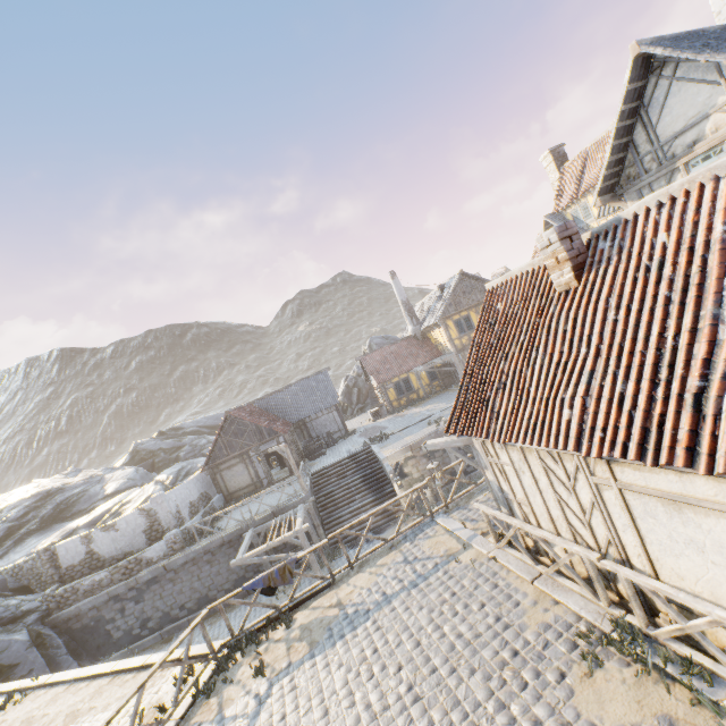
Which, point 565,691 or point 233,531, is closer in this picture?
point 565,691

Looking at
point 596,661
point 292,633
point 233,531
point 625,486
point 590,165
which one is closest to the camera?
point 625,486

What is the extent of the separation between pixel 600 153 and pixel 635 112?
1795cm

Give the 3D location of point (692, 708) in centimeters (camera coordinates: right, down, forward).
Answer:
(404, 423, 445)

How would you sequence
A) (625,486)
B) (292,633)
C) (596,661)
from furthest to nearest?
1. (292,633)
2. (596,661)
3. (625,486)

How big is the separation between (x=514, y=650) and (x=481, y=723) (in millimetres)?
1257

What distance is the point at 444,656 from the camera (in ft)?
21.7

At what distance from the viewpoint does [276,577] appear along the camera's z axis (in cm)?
997

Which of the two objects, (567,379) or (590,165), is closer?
(567,379)

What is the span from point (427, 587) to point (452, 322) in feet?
78.9

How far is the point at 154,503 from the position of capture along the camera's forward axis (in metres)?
19.9

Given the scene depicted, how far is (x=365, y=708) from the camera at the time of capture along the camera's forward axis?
6270 mm

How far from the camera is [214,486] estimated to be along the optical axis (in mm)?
24938

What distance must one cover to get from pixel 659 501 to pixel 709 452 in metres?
1.14

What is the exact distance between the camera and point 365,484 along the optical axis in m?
22.2

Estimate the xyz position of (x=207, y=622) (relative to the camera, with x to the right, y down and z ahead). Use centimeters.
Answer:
(-771, 1282, 1795)

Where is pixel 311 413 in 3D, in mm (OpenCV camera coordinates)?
(-4317, 4222, 30359)

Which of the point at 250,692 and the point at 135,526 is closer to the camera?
the point at 250,692

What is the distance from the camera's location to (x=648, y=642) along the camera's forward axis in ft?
17.5

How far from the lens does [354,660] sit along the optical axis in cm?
738

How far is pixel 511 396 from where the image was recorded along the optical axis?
7465mm

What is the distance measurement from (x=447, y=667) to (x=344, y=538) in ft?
47.3

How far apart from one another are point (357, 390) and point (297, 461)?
1630cm
